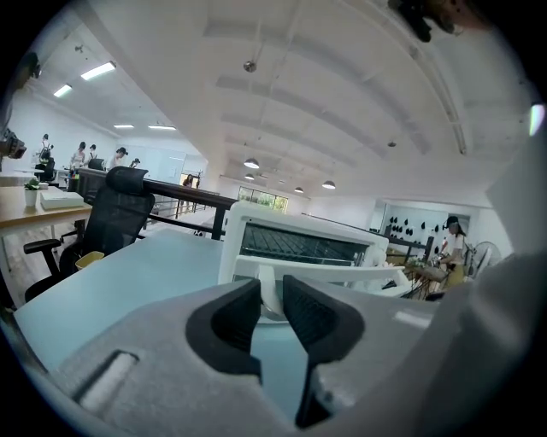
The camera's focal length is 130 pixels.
<question>depth from camera for the spot at pixel (161,282)
Report lengths in inches.</question>
<answer>Somewhere near 10.7 inches.</answer>
<question>The spot at pixel (229,101) further away than the spot at pixel (244,329)?</question>
<answer>yes</answer>
<question>Quick one: depth of the spot at pixel (255,217), in inches?</question>
<answer>8.1 inches.</answer>
